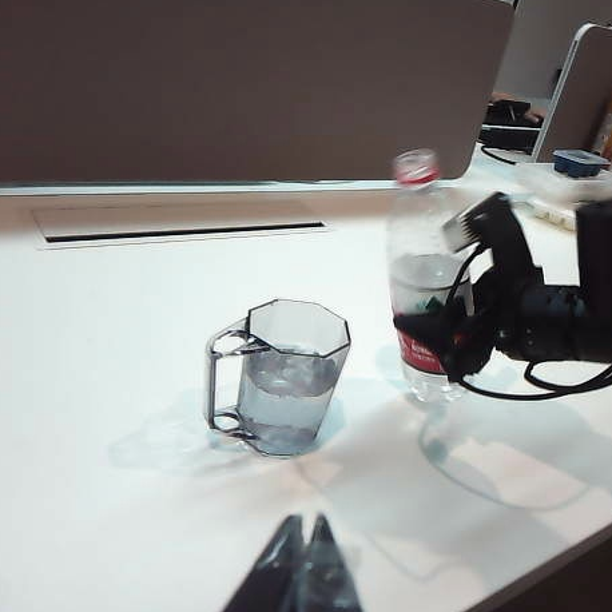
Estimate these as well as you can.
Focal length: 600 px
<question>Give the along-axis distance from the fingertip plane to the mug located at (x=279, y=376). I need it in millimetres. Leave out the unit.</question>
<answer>294</answer>
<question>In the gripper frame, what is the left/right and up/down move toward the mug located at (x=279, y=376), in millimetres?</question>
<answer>left: 56 and down: 186</answer>
